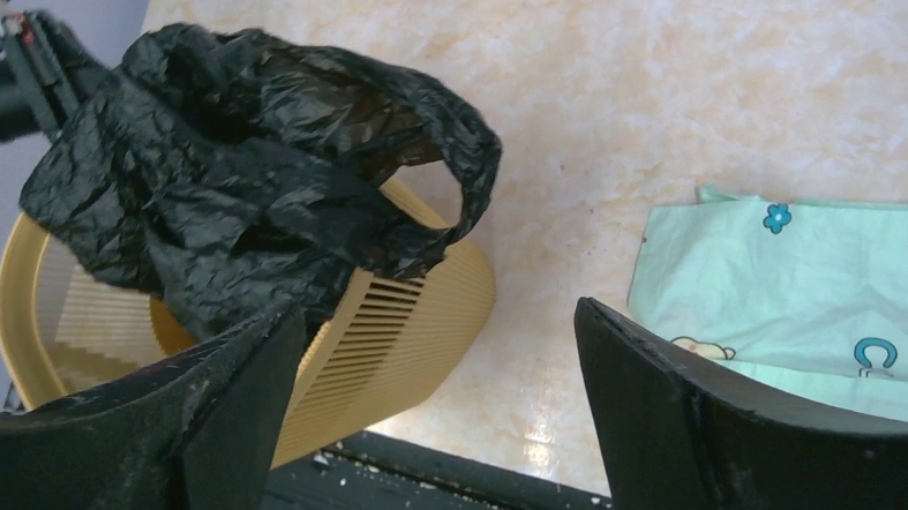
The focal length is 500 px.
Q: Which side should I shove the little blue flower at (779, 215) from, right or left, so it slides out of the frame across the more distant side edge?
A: right
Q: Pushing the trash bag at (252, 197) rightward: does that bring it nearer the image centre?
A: yes
